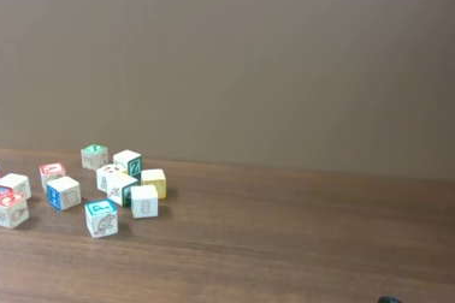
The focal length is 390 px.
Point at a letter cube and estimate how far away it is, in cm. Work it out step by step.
Position in the image: (99, 209)
Edge pixels: (99, 201), (104, 235)
Size in the image = √((104 - 99)² + (235 - 201)²) = 34 px
Physical size ≈ 3.8 cm
Depth = focal length × physical size / size in the image = 390 × 3.8 / 34 = 43.6 cm
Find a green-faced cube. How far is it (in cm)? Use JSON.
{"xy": [126, 159], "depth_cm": 55.4}
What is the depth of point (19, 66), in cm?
61.4
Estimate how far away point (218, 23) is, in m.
0.55
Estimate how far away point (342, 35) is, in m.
0.54
